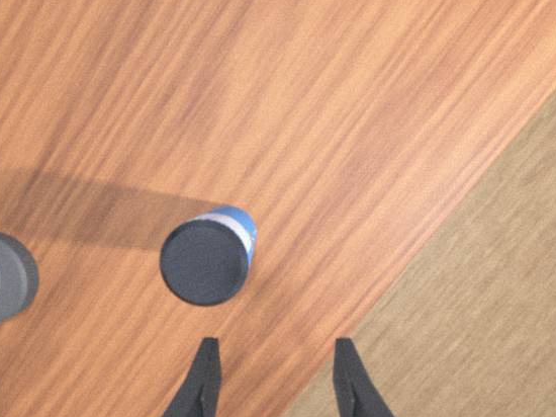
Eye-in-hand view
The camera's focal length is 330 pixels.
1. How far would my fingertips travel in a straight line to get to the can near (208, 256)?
Approximately 9.3 cm.
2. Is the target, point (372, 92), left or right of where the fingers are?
Right.
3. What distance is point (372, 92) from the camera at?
Approximately 30.3 cm.
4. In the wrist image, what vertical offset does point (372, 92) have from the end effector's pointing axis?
Up by 7.6 cm.
